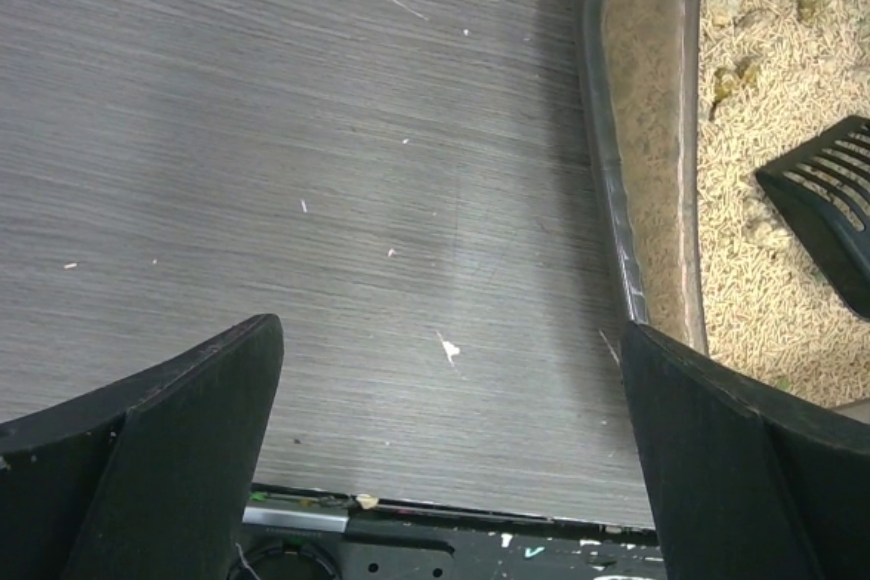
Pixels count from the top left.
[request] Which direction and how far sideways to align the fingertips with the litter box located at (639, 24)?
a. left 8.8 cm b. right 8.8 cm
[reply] b
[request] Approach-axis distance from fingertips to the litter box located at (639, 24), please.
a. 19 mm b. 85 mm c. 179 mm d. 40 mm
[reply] c
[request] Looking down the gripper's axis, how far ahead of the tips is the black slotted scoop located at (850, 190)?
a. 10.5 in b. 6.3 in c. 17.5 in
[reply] b
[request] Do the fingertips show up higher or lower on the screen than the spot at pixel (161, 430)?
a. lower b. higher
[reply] b
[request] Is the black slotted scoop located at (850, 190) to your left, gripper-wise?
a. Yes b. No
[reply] b
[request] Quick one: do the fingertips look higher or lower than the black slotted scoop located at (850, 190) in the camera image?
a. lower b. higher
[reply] a
